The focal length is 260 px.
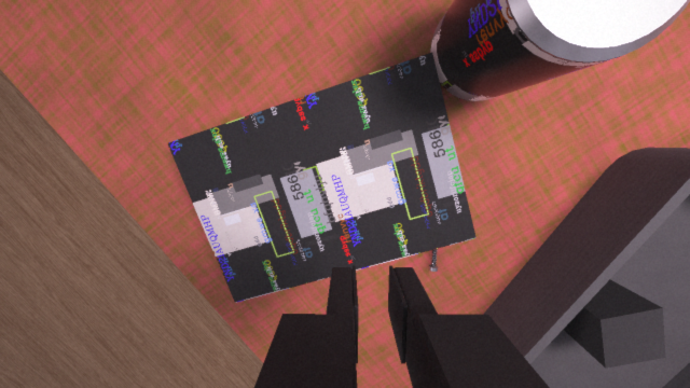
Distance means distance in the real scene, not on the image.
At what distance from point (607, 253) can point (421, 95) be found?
0.17 metres

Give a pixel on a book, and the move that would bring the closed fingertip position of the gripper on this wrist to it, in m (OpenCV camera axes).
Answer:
(329,181), offset (-0.023, -0.048, 0.098)

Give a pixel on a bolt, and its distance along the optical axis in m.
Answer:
[433, 262], 0.230 m

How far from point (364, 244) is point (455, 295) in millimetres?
104

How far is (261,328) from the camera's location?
10.13 inches

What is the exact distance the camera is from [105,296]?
114.3 cm

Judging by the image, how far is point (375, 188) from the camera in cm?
20.4

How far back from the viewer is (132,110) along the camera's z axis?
0.22 metres

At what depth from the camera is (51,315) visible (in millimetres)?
1174

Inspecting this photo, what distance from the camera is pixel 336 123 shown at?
0.644 ft

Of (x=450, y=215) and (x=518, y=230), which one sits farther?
(x=518, y=230)

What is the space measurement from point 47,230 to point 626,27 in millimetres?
1678

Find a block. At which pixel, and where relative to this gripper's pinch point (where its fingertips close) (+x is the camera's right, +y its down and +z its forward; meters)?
(619, 327), offset (0.188, 0.059, 0.085)

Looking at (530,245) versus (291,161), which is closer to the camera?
(291,161)

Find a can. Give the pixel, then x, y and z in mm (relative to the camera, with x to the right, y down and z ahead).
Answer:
(538, 40), at (76, -60, 104)

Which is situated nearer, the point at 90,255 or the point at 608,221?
the point at 608,221

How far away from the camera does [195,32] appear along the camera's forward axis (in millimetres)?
209

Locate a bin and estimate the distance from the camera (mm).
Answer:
(594, 259), 183 mm

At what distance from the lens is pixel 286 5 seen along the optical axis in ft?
0.66

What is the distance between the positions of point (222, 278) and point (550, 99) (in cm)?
31.8

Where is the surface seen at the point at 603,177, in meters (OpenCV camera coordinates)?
(0.208, -0.013, 0.213)

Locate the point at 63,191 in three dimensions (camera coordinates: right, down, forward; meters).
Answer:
(-1.128, -0.011, 1.059)
